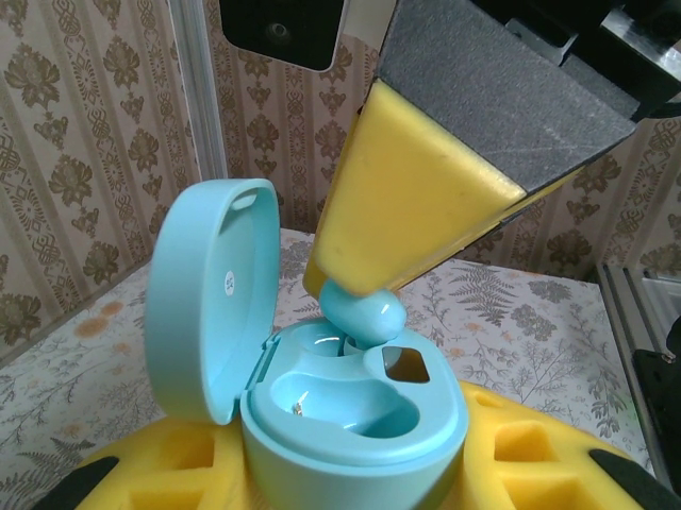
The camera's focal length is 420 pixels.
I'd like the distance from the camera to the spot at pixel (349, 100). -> 27.3in.
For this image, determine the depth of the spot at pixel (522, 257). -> 28.6in.
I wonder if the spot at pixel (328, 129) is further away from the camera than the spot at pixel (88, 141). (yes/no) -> Yes.
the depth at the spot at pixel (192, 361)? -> 2.4in.
